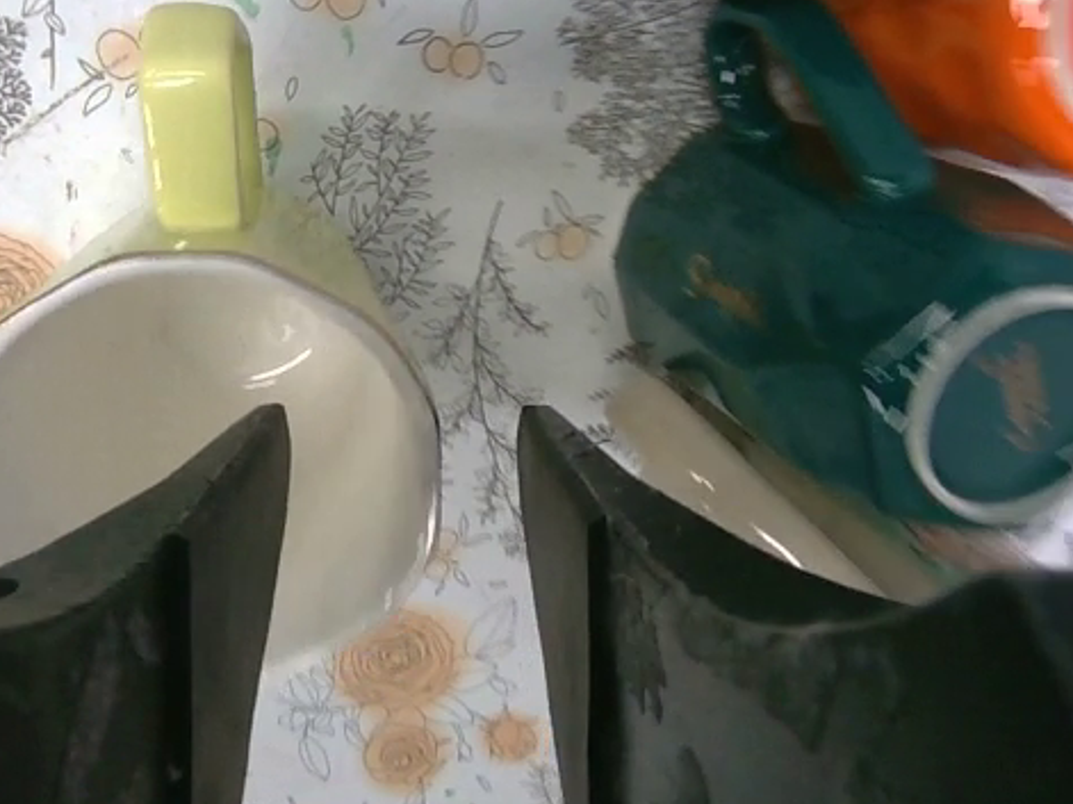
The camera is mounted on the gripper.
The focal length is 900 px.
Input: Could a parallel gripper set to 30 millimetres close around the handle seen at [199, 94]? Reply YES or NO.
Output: YES
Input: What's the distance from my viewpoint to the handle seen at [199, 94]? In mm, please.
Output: About 141 millimetres.
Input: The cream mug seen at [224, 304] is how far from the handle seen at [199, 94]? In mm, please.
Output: 107 millimetres
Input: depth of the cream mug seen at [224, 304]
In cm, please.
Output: Depth: 24.2 centimetres.
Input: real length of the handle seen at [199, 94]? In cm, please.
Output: It's about 3.8 centimetres long.
